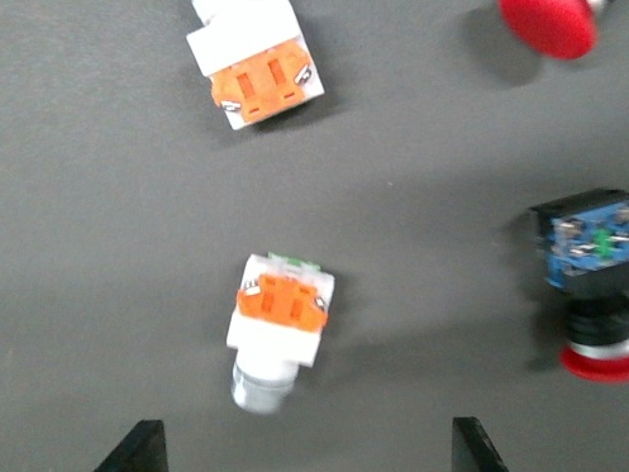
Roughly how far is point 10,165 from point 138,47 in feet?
0.25

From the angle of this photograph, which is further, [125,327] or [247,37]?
[125,327]

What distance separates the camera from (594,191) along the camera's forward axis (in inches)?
7.87

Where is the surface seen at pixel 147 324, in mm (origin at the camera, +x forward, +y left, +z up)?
(230, 77, -41)

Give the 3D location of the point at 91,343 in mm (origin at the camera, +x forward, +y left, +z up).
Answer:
(234, 105, -51)

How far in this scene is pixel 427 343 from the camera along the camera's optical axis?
0.23m

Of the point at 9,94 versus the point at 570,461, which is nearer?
the point at 9,94

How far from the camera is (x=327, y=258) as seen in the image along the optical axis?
218 mm

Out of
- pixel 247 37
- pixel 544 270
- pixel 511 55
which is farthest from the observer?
pixel 544 270

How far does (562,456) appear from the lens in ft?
0.78

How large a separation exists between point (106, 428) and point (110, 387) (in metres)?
0.02

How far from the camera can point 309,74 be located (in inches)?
6.88

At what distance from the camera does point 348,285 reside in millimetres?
221

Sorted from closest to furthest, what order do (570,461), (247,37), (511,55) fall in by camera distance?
1. (247,37)
2. (511,55)
3. (570,461)

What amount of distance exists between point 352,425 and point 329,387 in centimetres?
2.4

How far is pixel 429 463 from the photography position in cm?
24.2

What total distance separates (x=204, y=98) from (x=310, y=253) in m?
0.08

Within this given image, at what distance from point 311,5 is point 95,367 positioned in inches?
7.45

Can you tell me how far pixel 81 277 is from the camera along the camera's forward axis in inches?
8.89

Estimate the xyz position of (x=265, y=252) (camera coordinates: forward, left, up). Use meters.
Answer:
(0.219, 0.022, -0.008)

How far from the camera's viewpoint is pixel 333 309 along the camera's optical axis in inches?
8.82

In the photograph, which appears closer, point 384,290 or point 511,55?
point 511,55

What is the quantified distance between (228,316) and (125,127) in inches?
3.63
